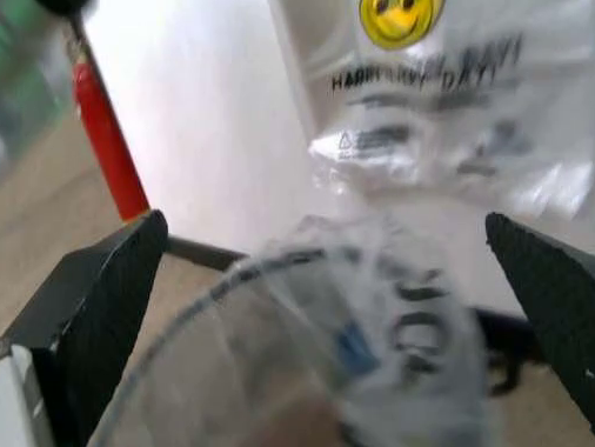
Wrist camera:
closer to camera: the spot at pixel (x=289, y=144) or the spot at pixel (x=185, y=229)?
spot at pixel (x=289, y=144)
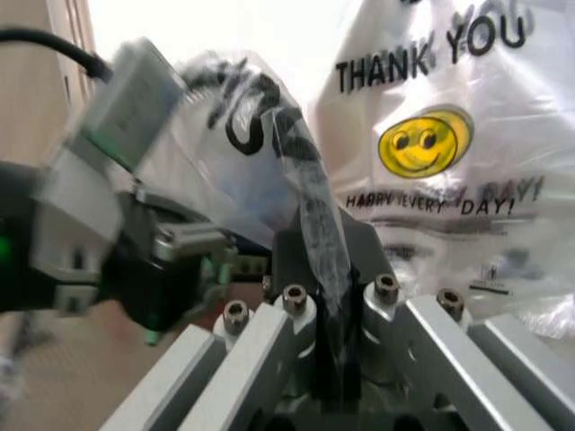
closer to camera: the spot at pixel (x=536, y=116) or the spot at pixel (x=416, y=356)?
spot at pixel (x=416, y=356)
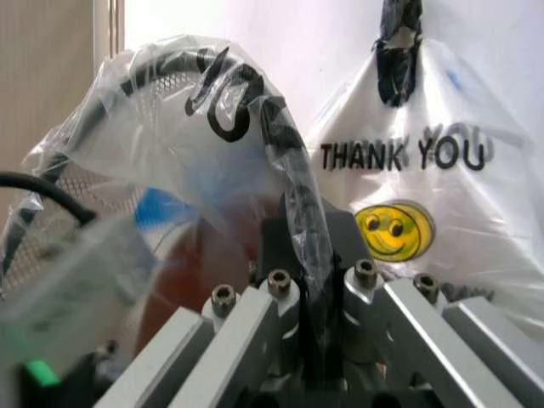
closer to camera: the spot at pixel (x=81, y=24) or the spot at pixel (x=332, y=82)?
spot at pixel (x=332, y=82)
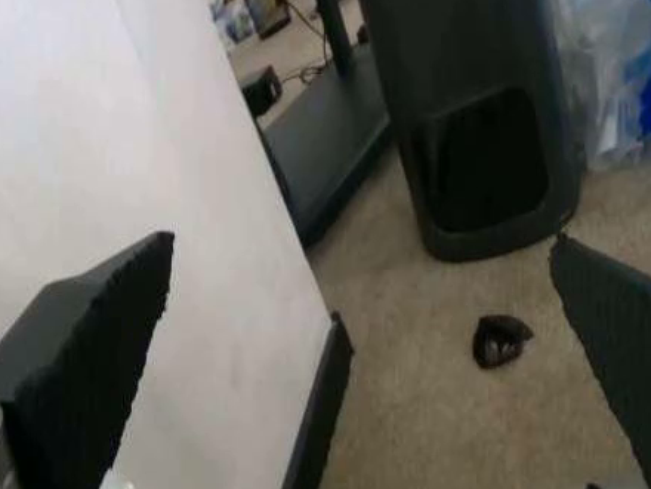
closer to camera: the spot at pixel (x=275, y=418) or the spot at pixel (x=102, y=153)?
spot at pixel (x=102, y=153)
